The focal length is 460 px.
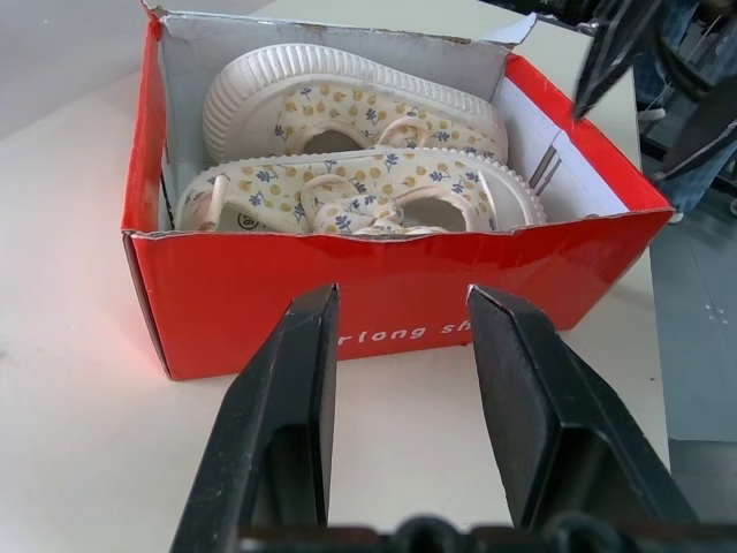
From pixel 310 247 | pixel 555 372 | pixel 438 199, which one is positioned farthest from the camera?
pixel 438 199

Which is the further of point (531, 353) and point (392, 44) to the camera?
point (392, 44)

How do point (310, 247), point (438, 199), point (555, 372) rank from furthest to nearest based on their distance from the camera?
point (438, 199) → point (310, 247) → point (555, 372)

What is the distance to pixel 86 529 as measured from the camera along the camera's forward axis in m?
0.142

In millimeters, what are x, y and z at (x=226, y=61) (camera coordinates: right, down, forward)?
(-76, -115, 240)

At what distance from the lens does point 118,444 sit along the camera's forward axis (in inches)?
6.31

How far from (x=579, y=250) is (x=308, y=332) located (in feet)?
0.430

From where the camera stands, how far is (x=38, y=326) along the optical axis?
18.5 centimetres

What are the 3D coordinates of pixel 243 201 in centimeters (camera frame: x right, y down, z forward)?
(-5.0, -3.1, 18.2)

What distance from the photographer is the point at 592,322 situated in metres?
0.231

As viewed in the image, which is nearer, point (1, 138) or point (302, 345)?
point (302, 345)

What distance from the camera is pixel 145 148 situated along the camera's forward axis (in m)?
0.151

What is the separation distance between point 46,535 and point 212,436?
0.123 meters

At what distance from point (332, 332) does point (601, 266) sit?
14.5cm

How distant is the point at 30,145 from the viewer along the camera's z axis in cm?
25.6

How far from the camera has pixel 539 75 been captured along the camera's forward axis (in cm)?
25.1

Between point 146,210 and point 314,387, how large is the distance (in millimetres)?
101

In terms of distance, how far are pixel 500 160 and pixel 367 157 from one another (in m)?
0.086

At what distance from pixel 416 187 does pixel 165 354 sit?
0.406 feet

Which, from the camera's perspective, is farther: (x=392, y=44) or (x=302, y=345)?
(x=392, y=44)

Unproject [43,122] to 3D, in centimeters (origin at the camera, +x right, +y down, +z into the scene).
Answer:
(-19.5, -9.3, 26.9)

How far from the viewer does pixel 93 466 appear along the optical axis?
15.4cm

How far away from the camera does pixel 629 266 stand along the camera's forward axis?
191 millimetres
